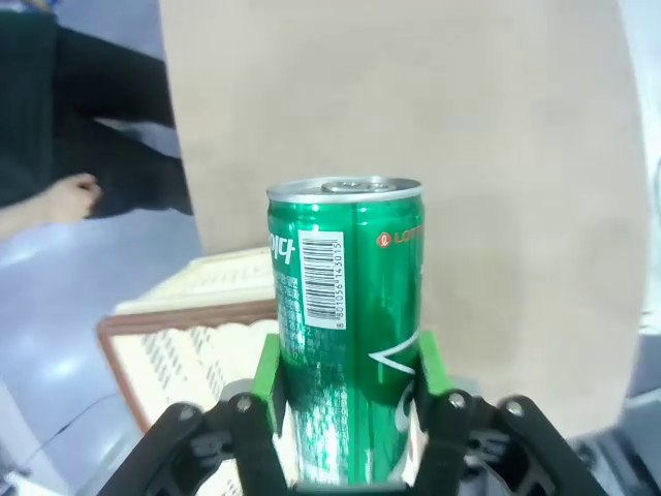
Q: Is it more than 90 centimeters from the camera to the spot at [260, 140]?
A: No
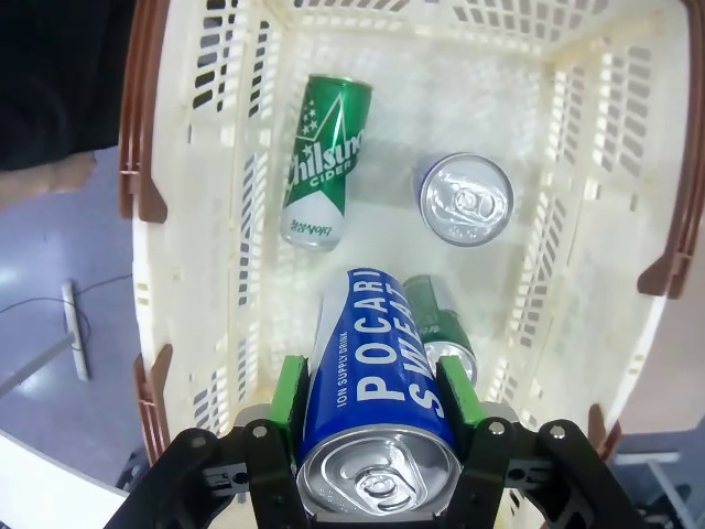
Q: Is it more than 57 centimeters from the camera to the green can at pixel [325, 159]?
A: No
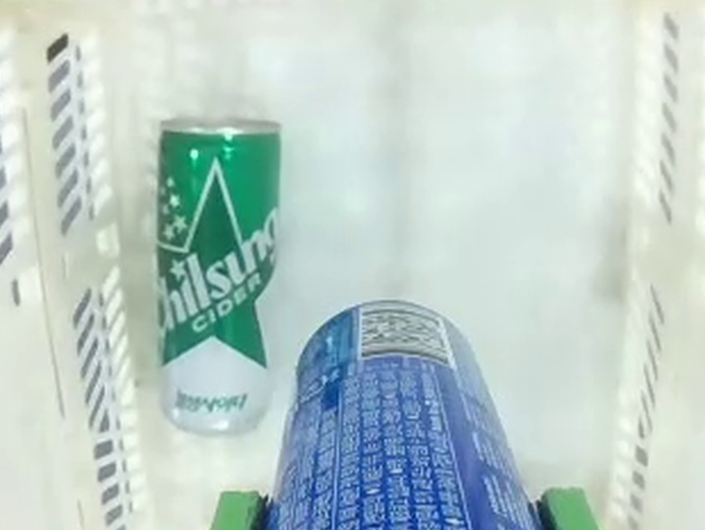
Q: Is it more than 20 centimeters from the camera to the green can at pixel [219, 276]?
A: Yes
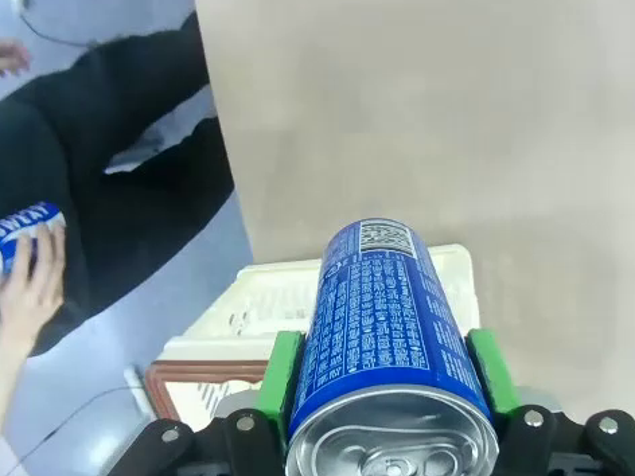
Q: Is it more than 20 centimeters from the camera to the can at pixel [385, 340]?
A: No
